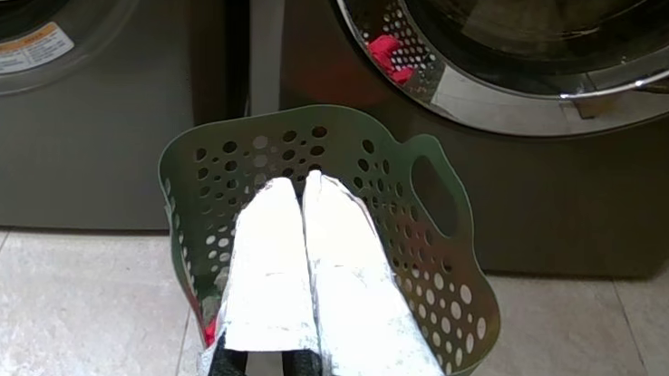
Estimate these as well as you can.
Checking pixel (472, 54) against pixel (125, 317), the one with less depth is pixel (472, 54).
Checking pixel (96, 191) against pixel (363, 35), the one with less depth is pixel (363, 35).
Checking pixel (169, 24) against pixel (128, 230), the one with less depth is pixel (169, 24).
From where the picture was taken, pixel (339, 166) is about 780 millimeters away.
